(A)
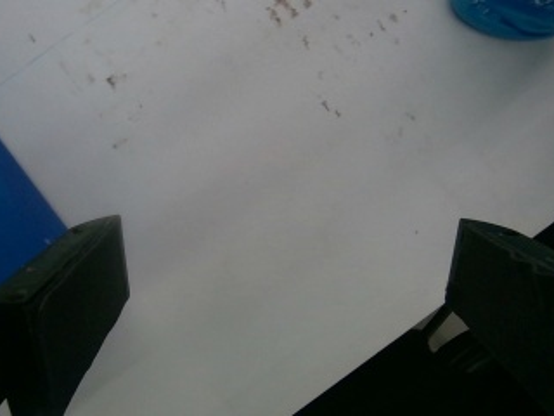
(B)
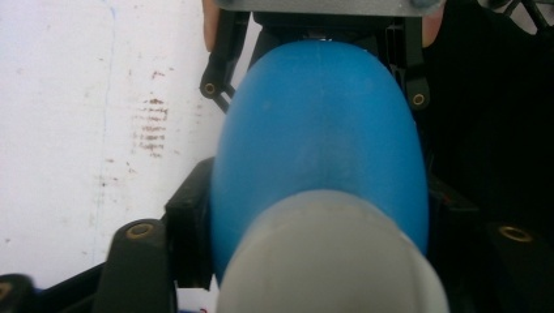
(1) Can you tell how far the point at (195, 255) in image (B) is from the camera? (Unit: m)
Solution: The camera's distance to the point at (195, 255) in image (B) comes out to 0.073 metres.
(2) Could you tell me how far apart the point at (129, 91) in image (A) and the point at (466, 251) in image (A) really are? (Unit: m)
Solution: A string stretched from the point at (129, 91) in image (A) to the point at (466, 251) in image (A) would measure 0.224 metres.
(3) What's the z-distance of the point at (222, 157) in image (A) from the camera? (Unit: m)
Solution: The camera is separated from the point at (222, 157) in image (A) by 0.251 metres.
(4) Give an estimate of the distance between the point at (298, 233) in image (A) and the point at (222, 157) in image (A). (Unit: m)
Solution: The 3D distance between the point at (298, 233) in image (A) and the point at (222, 157) in image (A) comes to 0.073 metres.
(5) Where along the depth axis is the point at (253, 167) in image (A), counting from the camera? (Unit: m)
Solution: The distance between the lens and the point at (253, 167) in image (A) is 0.254 metres.
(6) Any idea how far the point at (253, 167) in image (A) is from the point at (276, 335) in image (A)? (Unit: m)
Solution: distance from the point at (253, 167) in image (A) to the point at (276, 335) in image (A) is roughly 0.117 metres
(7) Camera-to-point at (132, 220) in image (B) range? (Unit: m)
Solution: Relative to the camera, the point at (132, 220) in image (B) sits at a depth of 0.358 metres.
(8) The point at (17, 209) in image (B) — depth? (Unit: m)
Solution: The scene depth at the point at (17, 209) in image (B) is 0.362 metres.
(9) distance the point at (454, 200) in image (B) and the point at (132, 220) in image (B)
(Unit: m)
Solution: The point at (132, 220) in image (B) lies at a distance from the point at (454, 200) in image (B) of about 0.371 metres.
